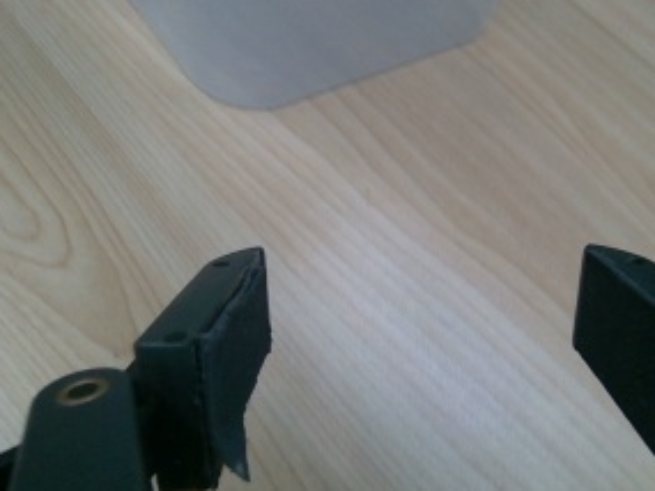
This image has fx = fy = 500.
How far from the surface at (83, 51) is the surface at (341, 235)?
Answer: 12.8 centimeters
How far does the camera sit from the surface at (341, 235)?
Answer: 19.1 centimeters
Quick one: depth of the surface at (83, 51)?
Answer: 21.1 centimeters
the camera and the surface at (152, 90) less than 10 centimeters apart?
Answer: no
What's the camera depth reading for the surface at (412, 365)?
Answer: 17.1 centimeters
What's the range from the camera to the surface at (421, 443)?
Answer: 15.8 centimeters
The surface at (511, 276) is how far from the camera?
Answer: 19.6 centimeters
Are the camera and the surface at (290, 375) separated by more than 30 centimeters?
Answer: no
